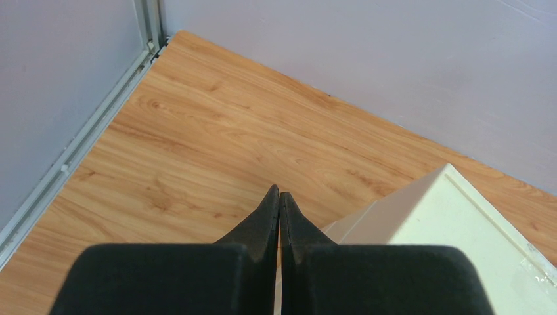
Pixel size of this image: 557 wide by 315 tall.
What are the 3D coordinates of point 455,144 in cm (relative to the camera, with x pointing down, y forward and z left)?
(-3.0, 51.1, -31.2)

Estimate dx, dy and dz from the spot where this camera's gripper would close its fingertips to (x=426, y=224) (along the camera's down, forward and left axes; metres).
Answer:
(0.016, 0.002, -0.078)

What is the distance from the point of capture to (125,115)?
0.381 meters

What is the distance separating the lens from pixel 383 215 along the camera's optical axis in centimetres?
17.3

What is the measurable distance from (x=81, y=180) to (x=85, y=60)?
0.503ft

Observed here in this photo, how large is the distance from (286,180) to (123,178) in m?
0.211

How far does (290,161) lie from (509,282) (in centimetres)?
30.0

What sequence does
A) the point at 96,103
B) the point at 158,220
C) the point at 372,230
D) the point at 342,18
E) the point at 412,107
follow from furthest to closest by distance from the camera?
the point at 412,107, the point at 96,103, the point at 342,18, the point at 158,220, the point at 372,230

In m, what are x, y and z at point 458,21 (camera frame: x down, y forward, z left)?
(-0.168, 0.340, -0.212)

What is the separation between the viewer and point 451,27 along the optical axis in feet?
1.142

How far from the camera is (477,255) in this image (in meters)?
0.153

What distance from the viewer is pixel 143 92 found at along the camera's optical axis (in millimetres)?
402

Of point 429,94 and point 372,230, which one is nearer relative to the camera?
point 372,230

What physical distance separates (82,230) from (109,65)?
9.48 inches

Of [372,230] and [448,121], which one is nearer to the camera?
[372,230]

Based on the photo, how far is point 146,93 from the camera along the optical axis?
40.2 centimetres

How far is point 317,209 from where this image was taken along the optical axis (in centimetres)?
40.1

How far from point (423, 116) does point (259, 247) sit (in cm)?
48.1

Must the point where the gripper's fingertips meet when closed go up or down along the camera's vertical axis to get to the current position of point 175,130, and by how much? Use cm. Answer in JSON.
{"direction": "up", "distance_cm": 6.0}

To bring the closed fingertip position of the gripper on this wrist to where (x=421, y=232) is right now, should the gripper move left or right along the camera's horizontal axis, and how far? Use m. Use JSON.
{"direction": "right", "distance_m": 0.073}

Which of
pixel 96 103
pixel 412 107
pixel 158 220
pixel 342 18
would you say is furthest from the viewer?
pixel 412 107

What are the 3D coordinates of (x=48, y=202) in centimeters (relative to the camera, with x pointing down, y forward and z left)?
(5.1, 33.8, 28.3)

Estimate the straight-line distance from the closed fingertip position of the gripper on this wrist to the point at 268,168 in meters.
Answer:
0.258

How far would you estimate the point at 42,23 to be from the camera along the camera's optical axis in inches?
11.00

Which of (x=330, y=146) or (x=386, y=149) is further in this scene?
(x=386, y=149)

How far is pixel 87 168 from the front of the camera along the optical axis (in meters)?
0.340

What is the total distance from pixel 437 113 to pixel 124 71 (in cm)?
51.8
